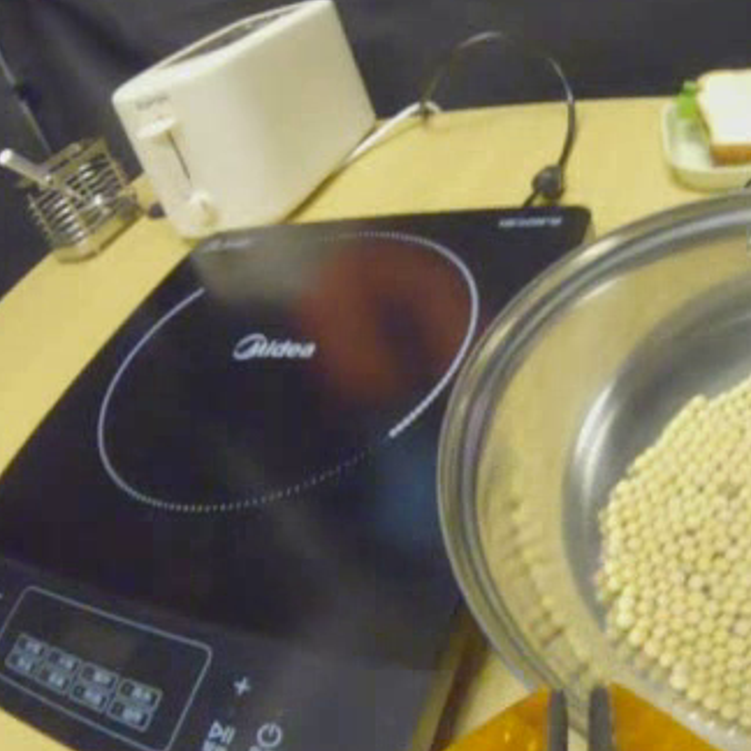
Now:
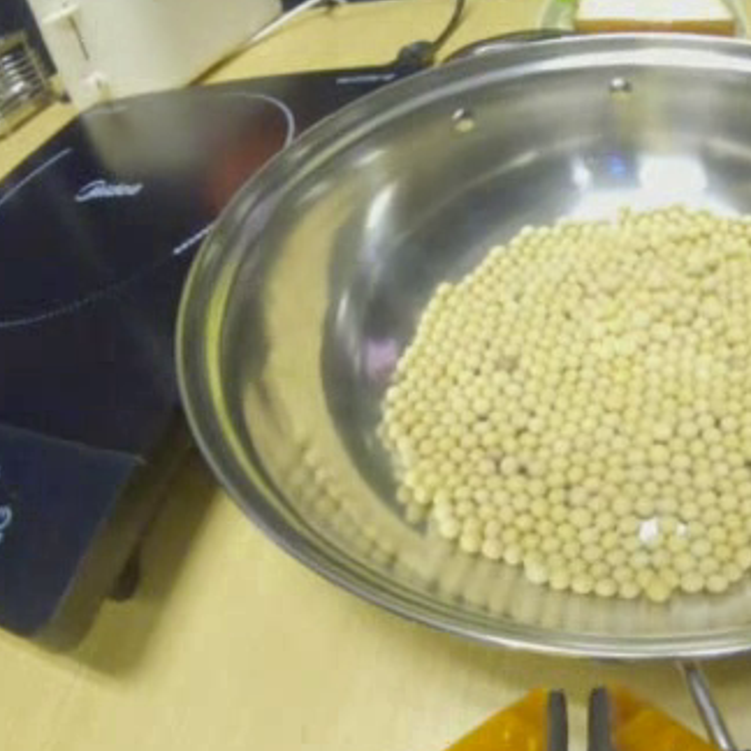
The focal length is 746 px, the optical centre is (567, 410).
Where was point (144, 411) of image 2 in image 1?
[418, 624]
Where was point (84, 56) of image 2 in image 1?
[185, 175]
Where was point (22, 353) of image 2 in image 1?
[230, 546]
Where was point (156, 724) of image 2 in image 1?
out of view
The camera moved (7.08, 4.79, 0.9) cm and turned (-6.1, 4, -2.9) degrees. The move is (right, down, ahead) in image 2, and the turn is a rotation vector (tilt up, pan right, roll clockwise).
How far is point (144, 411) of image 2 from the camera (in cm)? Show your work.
Match in image 1: (418, 624)
Lens distortion: too large to triangulate
Depth by eye ≈ 21.2 cm
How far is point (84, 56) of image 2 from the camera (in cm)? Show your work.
Match in image 1: (185, 175)
Lens distortion: too large to triangulate
Depth by eye ≈ 41.4 cm
